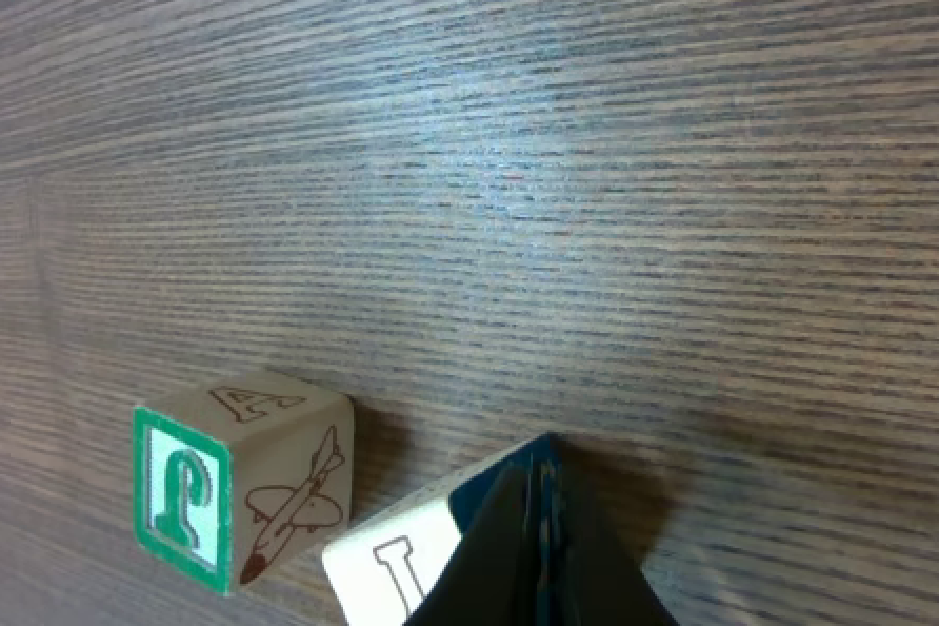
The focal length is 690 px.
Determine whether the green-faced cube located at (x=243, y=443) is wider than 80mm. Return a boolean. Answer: false
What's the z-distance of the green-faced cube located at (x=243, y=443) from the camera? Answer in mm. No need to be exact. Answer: 120mm
